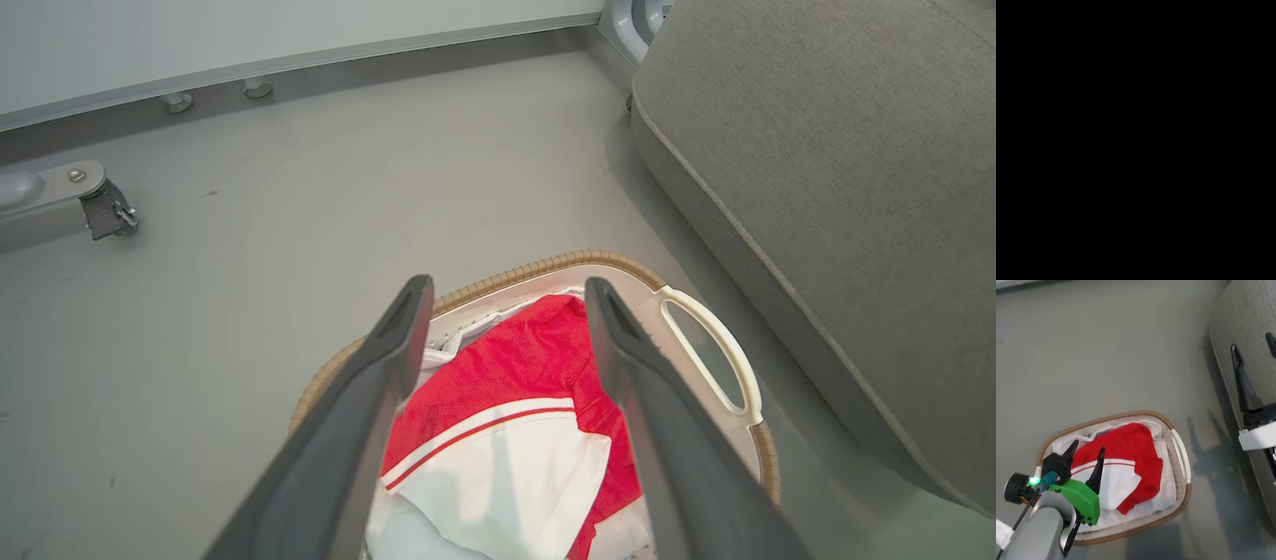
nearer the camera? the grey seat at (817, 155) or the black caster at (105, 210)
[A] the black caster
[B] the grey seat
B

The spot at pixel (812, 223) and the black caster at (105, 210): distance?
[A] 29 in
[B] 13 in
A

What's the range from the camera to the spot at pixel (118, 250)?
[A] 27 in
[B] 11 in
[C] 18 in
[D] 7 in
C

